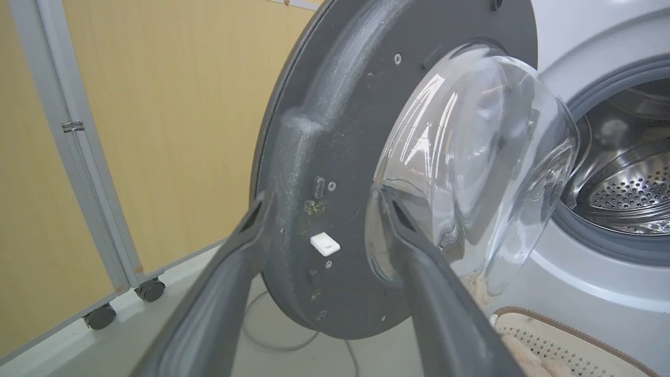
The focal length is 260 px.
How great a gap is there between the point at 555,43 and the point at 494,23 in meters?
0.252

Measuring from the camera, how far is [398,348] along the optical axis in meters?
0.621

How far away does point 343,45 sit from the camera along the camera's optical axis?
0.601 ft

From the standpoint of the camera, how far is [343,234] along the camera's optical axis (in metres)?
0.230

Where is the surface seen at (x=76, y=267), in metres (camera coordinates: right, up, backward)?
(-0.562, -0.187, -0.532)

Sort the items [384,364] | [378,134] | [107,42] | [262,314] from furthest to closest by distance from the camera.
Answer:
[262,314], [384,364], [107,42], [378,134]

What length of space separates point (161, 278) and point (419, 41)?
0.833 meters

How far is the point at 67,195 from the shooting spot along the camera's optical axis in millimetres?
480

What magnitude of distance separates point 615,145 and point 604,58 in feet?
1.457

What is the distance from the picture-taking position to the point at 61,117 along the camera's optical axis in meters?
0.438

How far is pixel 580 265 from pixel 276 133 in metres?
0.639

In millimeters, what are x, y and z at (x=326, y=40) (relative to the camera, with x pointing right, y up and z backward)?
(-5, 102, -181)

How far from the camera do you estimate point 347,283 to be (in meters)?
0.260

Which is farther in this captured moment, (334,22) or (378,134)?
(378,134)

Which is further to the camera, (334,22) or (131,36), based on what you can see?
(131,36)

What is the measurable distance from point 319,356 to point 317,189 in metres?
0.576

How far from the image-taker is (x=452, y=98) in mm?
211

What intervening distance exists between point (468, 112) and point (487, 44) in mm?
104

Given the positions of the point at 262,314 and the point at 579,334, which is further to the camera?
the point at 262,314

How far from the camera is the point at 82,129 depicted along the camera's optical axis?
0.467m

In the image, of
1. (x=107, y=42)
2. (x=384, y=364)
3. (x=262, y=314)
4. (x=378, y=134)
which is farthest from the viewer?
(x=262, y=314)

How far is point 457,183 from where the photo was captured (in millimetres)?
223

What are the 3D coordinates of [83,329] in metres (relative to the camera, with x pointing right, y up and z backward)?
(-0.628, -0.370, -0.603)
